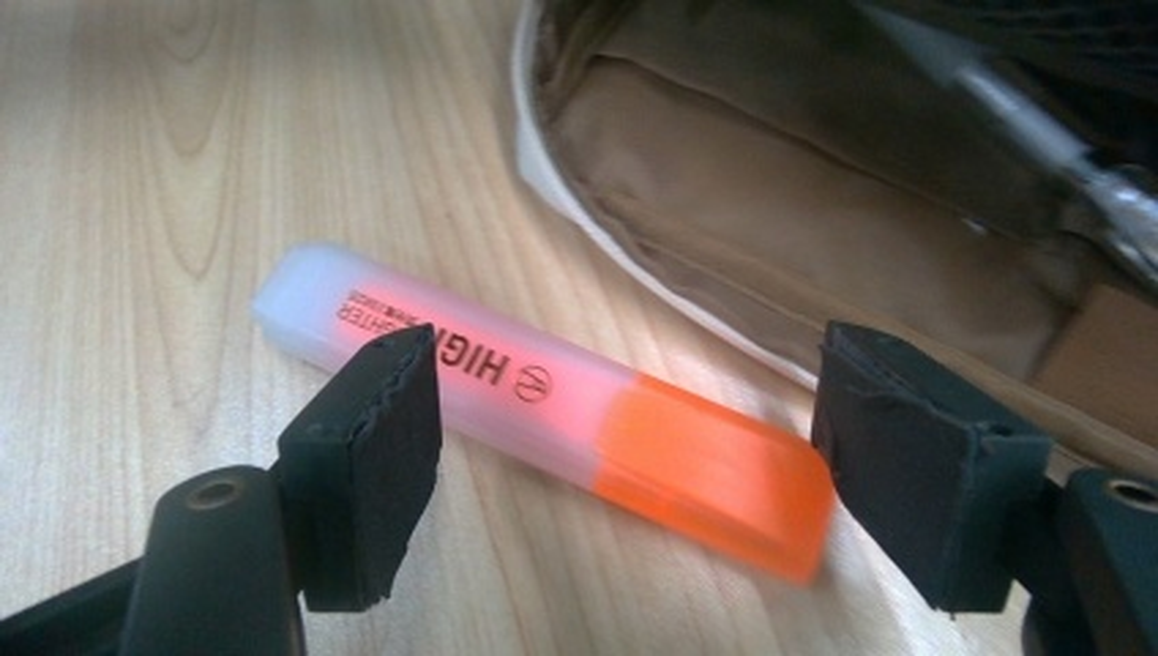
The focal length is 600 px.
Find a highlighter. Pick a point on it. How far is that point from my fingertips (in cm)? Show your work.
Where the fingertips would meet: pixel (625, 362), depth ≈ 11.2 cm
Highlighter: pixel (705, 471), depth ≈ 10.1 cm
Forward = object depth - fingertip depth = 10.1 - 11.2 = -1.1 cm
Right of the fingertips ≈ 1.3 cm
Down from the fingertips ≈ 1.8 cm
Distance = √(forward² + right² + down²) = √((-1.1)² + 1.3² + 1.8²) = 2.5 cm
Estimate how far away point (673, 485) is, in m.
0.101
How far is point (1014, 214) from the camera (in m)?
0.123
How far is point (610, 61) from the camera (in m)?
0.145
